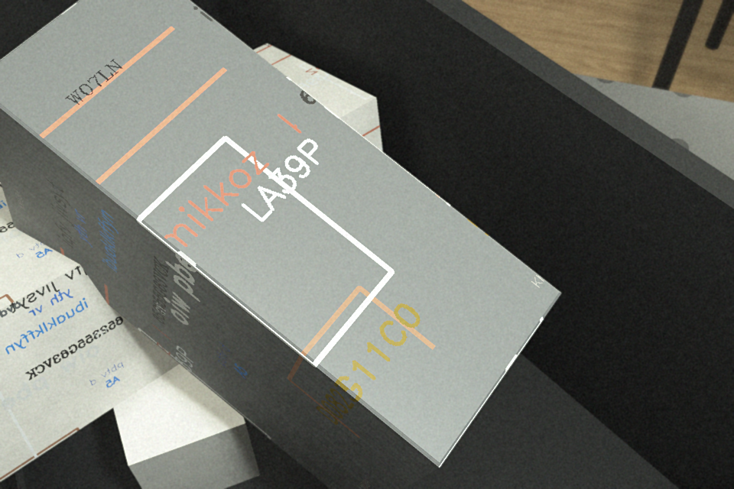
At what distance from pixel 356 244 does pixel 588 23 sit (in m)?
1.717

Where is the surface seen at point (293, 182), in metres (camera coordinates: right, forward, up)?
(-0.021, 0.249, 0.017)

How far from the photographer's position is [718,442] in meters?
0.347

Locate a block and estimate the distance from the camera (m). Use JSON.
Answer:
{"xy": [184, 435], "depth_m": 0.341}

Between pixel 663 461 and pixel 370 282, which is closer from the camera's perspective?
pixel 370 282

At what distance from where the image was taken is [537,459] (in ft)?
1.306

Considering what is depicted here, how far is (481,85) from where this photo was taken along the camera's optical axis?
0.328 m

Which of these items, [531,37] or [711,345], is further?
[531,37]

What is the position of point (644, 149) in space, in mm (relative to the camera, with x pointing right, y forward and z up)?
(88, 283, 30)

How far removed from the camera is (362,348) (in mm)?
234

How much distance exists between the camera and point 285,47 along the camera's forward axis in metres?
0.427

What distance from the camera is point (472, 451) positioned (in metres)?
0.400

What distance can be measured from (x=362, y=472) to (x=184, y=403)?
0.342 ft

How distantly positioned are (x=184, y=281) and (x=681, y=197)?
15.6 cm

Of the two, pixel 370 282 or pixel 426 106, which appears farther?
pixel 426 106

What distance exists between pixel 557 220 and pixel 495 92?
0.056m

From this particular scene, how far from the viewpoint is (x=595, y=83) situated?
21.06 inches

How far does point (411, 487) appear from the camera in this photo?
391 millimetres
